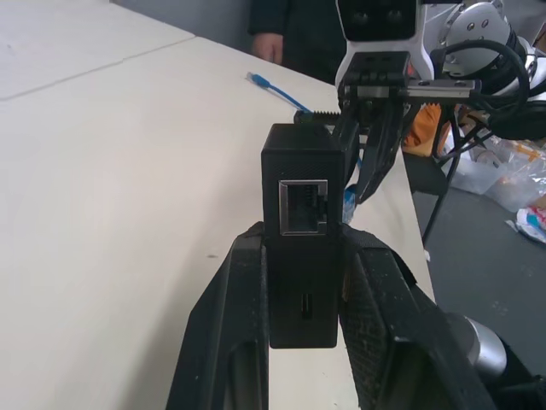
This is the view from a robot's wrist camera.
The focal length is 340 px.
<question>What's the range from the camera to the port at (304,207)? If it isn't there, say "N/A".</question>
<answer>Around 0.087 m</answer>
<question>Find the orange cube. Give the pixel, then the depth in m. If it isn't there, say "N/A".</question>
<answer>N/A</answer>
<question>Find a small black box. Give the pixel, then the depth in m. If it isn't there, say "N/A".</question>
<answer>(304,248), 0.088 m</answer>
